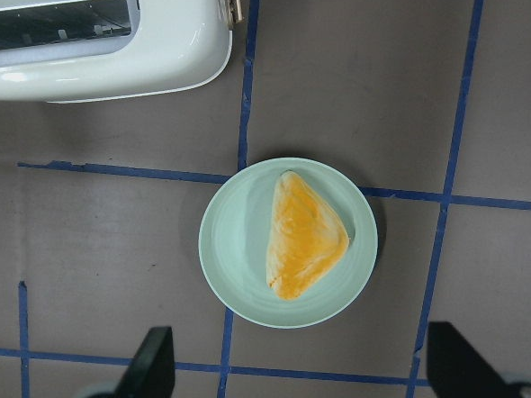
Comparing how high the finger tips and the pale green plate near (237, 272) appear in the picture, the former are lower.
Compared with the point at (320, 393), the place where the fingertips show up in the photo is higher.
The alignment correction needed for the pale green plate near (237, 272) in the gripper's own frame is 4.8 centimeters to the left and 7.8 centimeters down.
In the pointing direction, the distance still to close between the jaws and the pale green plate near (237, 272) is 32.3 centimeters.
